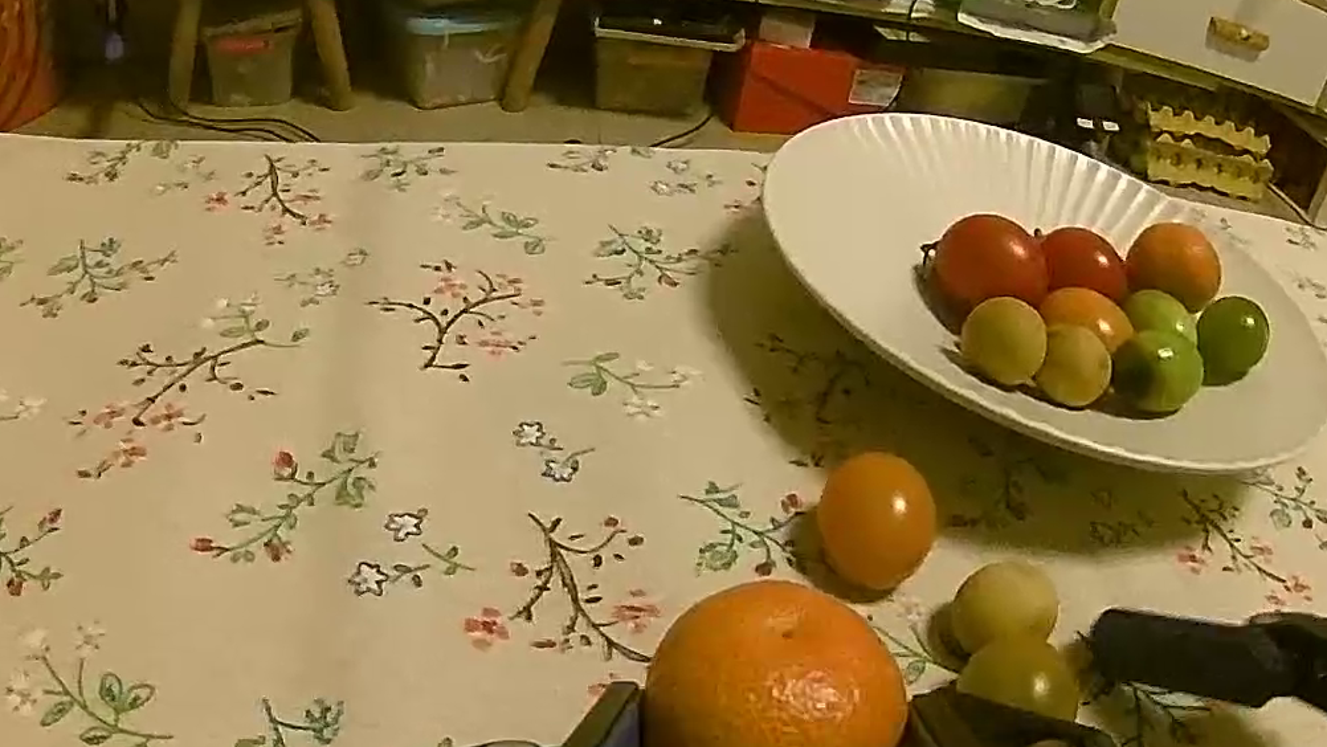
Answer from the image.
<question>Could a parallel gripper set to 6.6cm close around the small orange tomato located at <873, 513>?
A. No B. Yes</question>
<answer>B. Yes</answer>
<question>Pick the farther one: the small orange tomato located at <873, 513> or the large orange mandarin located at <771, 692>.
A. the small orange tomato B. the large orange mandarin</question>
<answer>A. the small orange tomato</answer>
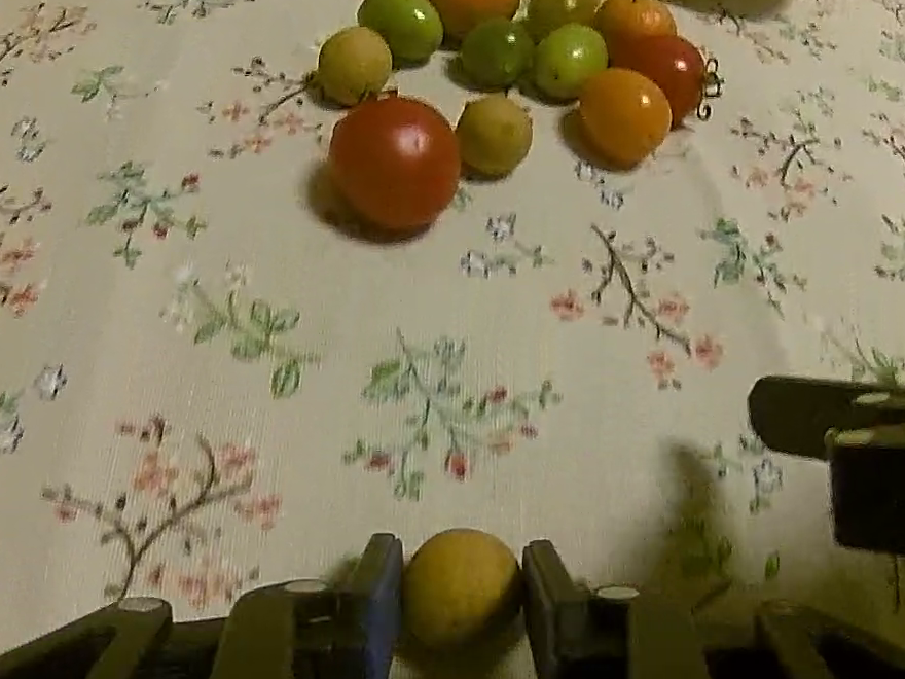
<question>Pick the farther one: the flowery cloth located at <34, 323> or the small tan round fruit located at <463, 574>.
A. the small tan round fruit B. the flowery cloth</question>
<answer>B. the flowery cloth</answer>
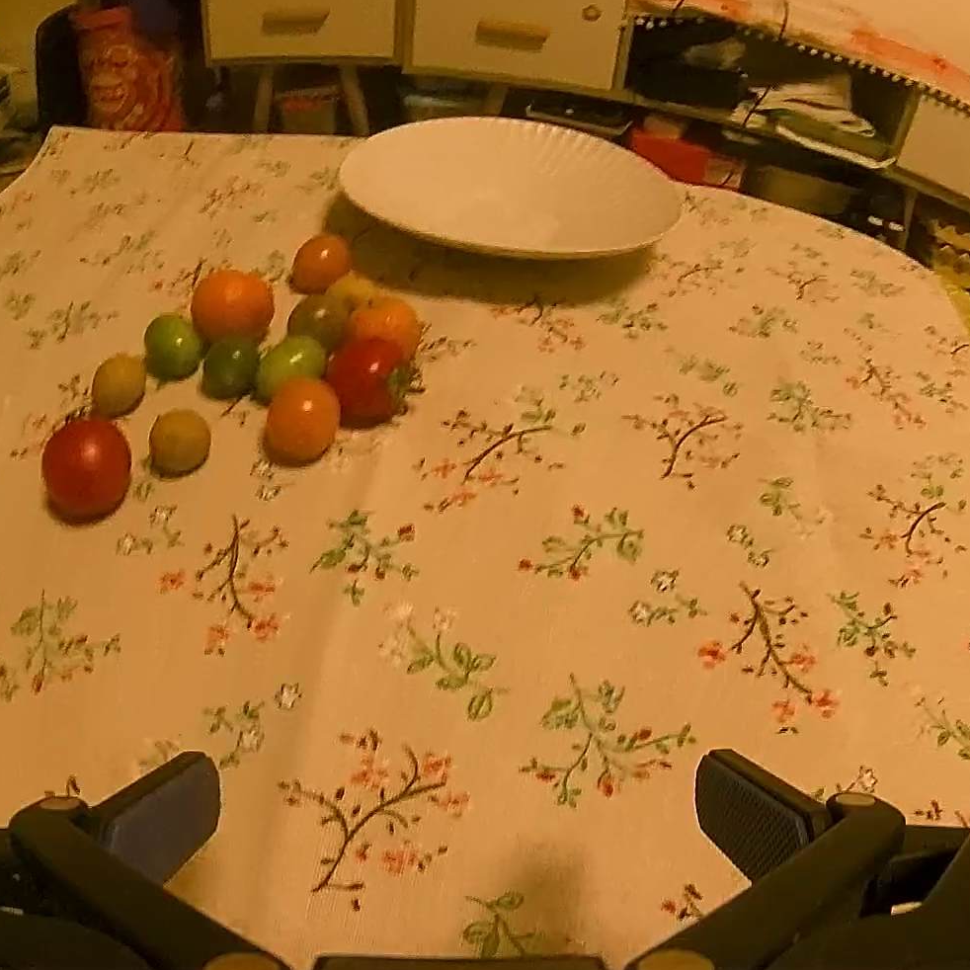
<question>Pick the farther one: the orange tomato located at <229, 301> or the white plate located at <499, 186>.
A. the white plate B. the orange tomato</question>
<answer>A. the white plate</answer>
